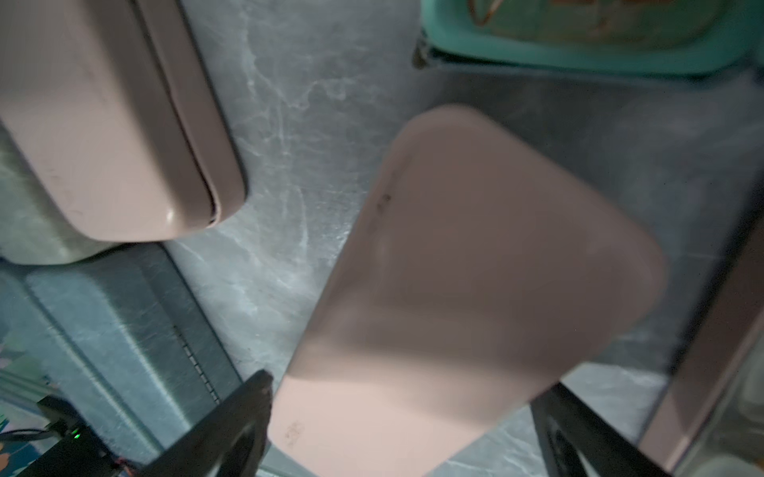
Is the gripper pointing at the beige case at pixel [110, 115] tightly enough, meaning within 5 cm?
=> Nope
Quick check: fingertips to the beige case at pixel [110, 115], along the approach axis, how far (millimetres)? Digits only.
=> 22
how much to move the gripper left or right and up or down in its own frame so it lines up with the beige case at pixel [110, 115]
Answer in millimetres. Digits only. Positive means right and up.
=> (-84, 82)
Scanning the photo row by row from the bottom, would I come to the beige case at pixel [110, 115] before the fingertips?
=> Nope
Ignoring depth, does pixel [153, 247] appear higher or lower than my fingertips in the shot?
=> Higher
